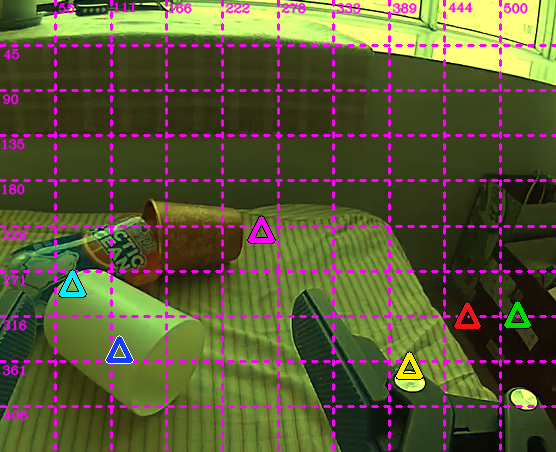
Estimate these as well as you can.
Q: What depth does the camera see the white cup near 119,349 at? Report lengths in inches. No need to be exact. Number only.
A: 9
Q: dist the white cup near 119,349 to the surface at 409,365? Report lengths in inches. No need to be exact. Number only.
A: 9
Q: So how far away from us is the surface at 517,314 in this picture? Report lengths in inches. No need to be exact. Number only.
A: 24
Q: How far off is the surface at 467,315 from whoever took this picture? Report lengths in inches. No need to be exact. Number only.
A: 29
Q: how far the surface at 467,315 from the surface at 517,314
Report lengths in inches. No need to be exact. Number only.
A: 5
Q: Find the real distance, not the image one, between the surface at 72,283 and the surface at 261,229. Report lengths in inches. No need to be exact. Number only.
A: 10
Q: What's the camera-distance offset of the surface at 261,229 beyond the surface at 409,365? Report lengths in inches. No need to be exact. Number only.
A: 5
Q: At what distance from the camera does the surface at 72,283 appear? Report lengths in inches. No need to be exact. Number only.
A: 10
